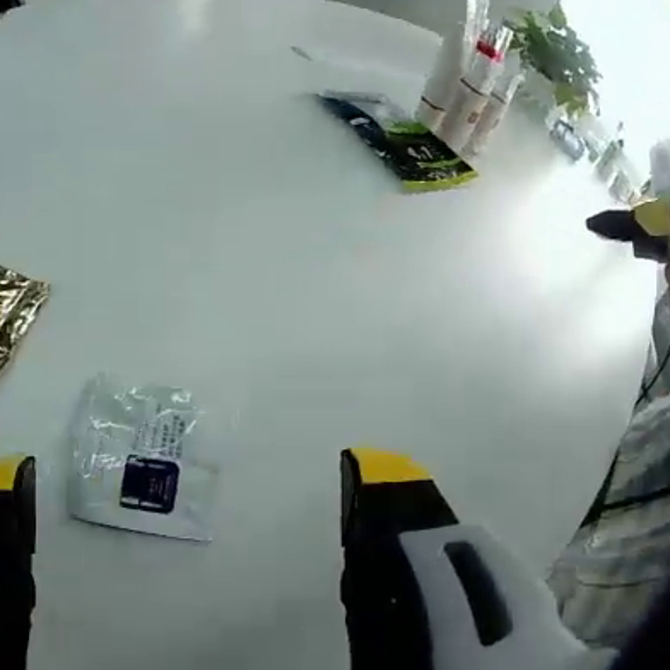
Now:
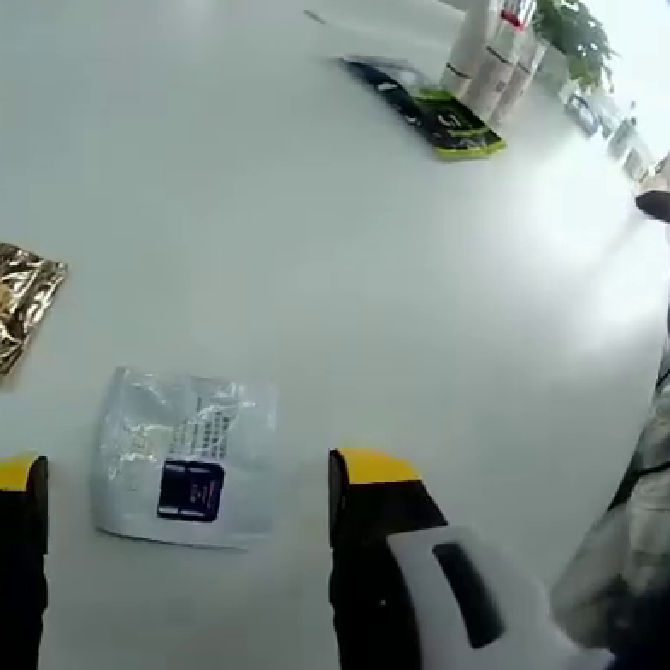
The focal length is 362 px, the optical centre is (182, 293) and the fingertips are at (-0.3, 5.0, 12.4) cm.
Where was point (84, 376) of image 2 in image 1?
[64, 382]
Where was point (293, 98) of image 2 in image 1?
[268, 133]
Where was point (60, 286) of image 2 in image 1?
[43, 304]
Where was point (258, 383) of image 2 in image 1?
[221, 395]
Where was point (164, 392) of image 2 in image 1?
[129, 397]
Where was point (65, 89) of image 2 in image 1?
[59, 118]
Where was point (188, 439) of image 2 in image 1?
[148, 439]
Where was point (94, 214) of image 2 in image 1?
[77, 239]
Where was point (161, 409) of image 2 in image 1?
[126, 412]
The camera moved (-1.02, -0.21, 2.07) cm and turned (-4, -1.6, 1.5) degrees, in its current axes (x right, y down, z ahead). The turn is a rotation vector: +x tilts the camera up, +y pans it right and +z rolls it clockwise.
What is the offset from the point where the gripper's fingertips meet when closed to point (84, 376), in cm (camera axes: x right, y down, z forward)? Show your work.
Match in image 1: (64, 382)
Lens distortion: too large to triangulate
Depth by eye ≈ 13.7 cm
Right of the camera ≈ -3.9 cm
Down from the camera ≈ 3.3 cm
Offset = (right, down, depth) - fingertips = (-3.9, 3.3, 13.7) - (-0.3, 5.0, 12.4) = (-3.6, -1.7, 1.3) cm
Between the fingers? maybe
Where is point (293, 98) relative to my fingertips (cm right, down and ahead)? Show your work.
Match in image 1: (268, 133)
Lens distortion: too large to triangulate
Depth by eye ≈ 23.0 cm
Right of the camera ≈ 8.2 cm
Down from the camera ≈ -14.4 cm
Offset = (right, down, depth) - fingertips = (8.2, -14.4, 23.0) - (-0.3, 5.0, 12.4) = (8.5, -19.4, 10.6) cm
Between the fingers? no
